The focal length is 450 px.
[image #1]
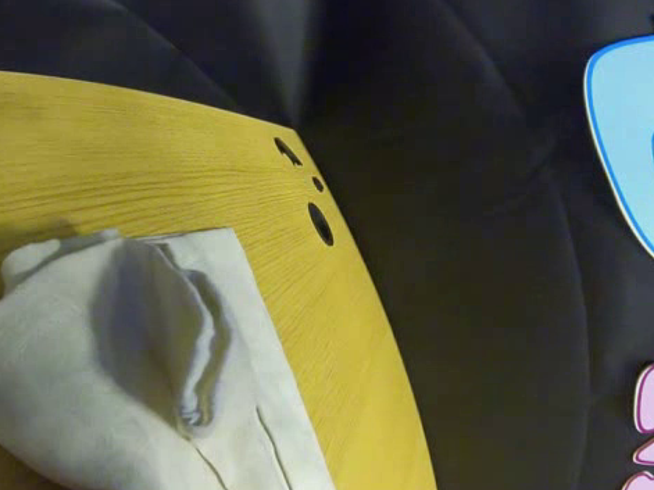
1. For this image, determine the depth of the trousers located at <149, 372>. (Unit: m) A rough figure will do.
0.14 m
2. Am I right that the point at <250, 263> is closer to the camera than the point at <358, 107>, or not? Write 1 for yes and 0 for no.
1
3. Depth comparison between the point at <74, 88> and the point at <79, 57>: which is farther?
The point at <79, 57>
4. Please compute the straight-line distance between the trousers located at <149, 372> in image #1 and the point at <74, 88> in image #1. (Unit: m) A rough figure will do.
0.17 m
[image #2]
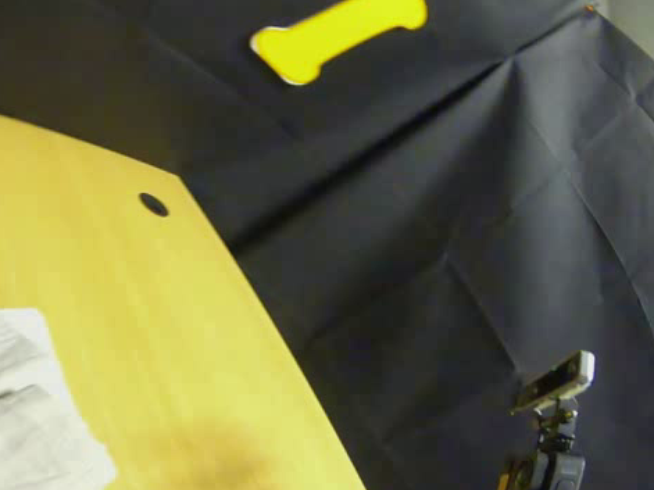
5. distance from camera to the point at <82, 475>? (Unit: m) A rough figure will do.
0.19 m
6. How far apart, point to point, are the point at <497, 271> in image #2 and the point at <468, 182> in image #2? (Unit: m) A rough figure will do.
0.21 m
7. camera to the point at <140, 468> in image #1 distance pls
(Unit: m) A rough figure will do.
0.11 m
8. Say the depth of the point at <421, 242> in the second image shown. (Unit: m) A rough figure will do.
0.97 m
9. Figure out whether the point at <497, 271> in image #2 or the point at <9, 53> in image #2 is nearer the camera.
The point at <9, 53> in image #2
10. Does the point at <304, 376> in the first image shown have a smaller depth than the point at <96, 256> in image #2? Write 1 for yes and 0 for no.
1
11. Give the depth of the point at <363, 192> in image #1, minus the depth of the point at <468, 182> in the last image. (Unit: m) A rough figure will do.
-0.28 m
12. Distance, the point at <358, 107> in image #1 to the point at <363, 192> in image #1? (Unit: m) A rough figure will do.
0.13 m
